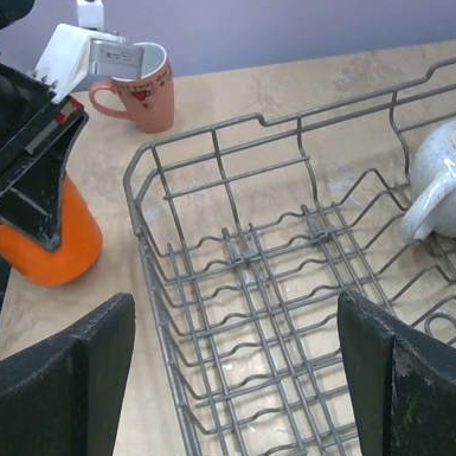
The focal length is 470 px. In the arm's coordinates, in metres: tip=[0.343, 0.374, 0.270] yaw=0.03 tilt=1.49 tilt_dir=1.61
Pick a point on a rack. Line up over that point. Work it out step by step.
Rack: at (245, 278)
Going straight down, the gripper lands at: (274, 452)
Error right in the image ≈ -0.020 m
Error up in the image ≈ 0.157 m
Image right, in the arm's axes = (cos(yaw), sin(yaw)) = (cos(0.03), sin(0.03)) = (1.000, 0.030)
Image up, in the arm's axes = (-sin(yaw), cos(yaw)) = (-0.030, 1.000)
Move = error right × image right + error up × image up = -0.020 × (1.000, 0.030) + 0.157 × (-0.030, 1.000) = (-0.025, 0.156) m
Target = tip + move = (0.343, 0.374) + (-0.025, 0.156) = (0.318, 0.530) m
Distance to move = √((-0.025)² + 0.156²) = 0.158 m
Lined up before the move (within 0.02 m)? 0.158 ≥ 0.02, so no
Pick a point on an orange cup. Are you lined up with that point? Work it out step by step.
Orange cup: at (45, 268)
Going straight down, the gripper lands at: (274, 452)
Error right in the image ≈ -0.193 m
Error up in the image ≈ 0.148 m
Image right, in the arm's axes = (cos(yaw), sin(yaw)) = (cos(0.03), sin(0.03)) = (1.000, 0.030)
Image up, in the arm's axes = (-sin(yaw), cos(yaw)) = (-0.030, 1.000)
Move = error right × image right + error up × image up = -0.193 × (1.000, 0.030) + 0.148 × (-0.030, 1.000) = (-0.197, 0.142) m
Target = tip + move = (0.343, 0.374) + (-0.197, 0.142) = (0.146, 0.516) m
Distance to move = √((-0.197)² + 0.142²) = 0.243 m
Lined up (within 0.02 m)? 0.243 ≥ 0.02, so no
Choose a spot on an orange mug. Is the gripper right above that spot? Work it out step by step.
Orange mug: at (148, 98)
Going straight down, the gripper lands at: (274, 452)
Error right in the image ≈ -0.120 m
Error up in the image ≈ 0.363 m
Image right, in the arm's axes = (cos(yaw), sin(yaw)) = (cos(0.03), sin(0.03)) = (1.000, 0.030)
Image up, in the arm's axes = (-sin(yaw), cos(yaw)) = (-0.030, 1.000)
Move = error right × image right + error up × image up = -0.120 × (1.000, 0.030) + 0.363 × (-0.030, 1.000) = (-0.131, 0.359) m
Target = tip + move = (0.343, 0.374) + (-0.131, 0.359) = (0.212, 0.733) m
Distance to move = √((-0.131)² + 0.359²) = 0.382 m
Lined up (within 0.02 m)? 0.382 ≥ 0.02, so no
